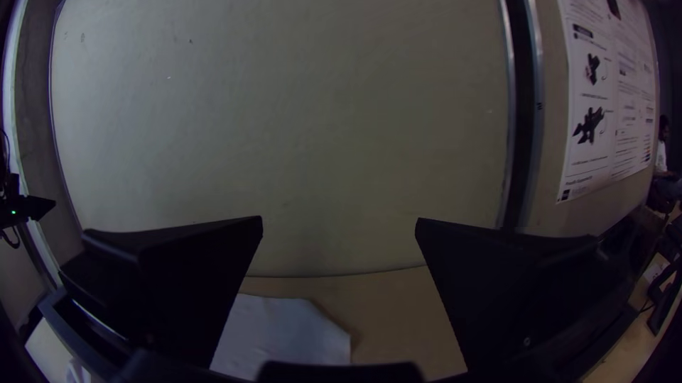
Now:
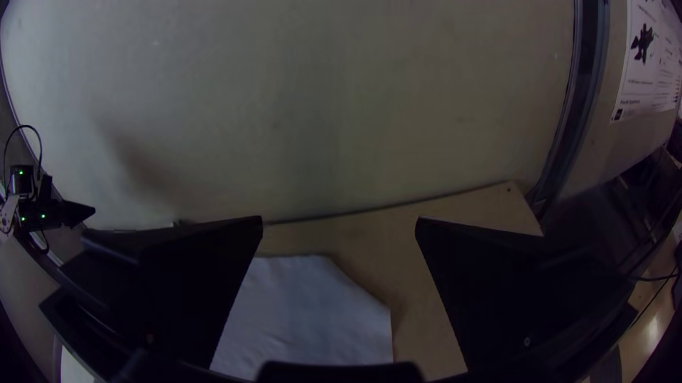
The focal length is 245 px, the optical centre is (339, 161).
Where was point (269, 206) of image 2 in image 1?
[266, 262]
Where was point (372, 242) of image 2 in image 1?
[342, 294]
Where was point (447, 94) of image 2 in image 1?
[400, 194]
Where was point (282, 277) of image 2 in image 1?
[272, 311]
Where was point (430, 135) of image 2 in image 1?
[388, 221]
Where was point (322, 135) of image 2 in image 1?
[315, 215]
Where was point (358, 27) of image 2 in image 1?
[344, 149]
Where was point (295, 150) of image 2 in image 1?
[295, 223]
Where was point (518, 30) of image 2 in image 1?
[454, 147]
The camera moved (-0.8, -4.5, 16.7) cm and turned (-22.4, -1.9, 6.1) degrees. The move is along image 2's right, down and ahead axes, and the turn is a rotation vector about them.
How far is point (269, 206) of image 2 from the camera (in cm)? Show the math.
Same point in image 1: (266, 262)
Lens distortion: too large to triangulate
Depth by eye ≈ 42.1 cm
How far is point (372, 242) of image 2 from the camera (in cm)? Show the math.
Same point in image 1: (342, 294)
Lens distortion: too large to triangulate
Depth by eye ≈ 35.9 cm
